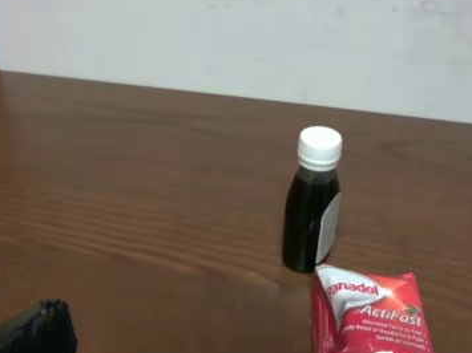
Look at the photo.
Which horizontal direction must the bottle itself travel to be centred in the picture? left
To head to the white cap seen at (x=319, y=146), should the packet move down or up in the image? up
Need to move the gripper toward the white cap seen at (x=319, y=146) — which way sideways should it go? right
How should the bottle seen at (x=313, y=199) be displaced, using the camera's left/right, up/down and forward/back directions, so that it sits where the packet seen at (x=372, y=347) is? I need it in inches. 1.0 in to the right, 3.0 in down and 2.7 in back
